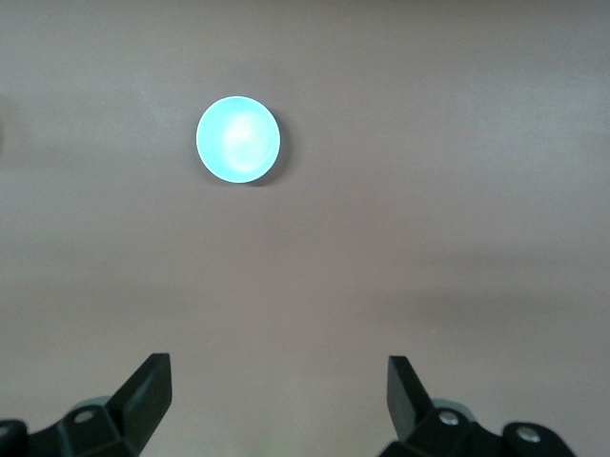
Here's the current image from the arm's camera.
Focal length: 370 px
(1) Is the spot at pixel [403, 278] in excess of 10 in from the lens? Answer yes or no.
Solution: yes
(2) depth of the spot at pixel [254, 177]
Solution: approximately 0.533 m
